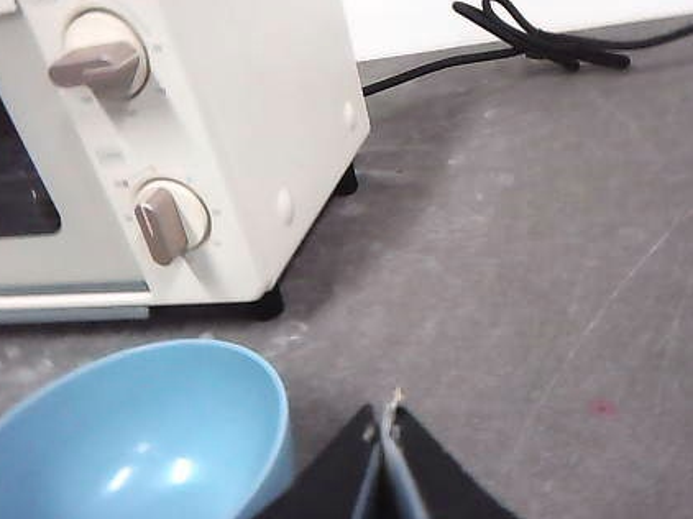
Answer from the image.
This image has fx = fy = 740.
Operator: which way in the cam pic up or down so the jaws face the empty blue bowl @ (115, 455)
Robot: down
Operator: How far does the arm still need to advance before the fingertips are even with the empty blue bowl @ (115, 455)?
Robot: about 5.5 inches
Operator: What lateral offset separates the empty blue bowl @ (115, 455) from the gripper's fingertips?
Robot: left 4.2 inches
